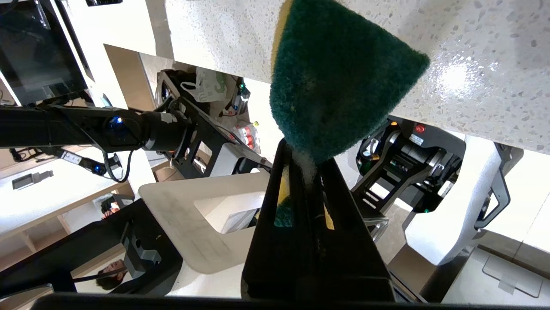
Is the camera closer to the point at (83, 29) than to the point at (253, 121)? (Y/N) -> Y
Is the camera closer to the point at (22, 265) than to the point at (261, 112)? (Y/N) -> Y
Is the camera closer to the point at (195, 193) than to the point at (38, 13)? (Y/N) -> Y
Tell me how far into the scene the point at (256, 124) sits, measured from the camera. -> 77.1 inches
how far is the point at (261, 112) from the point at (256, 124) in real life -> 4.0 inches
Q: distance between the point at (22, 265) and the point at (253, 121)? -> 69.8 inches
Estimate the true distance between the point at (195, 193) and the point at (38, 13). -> 47.7 inches
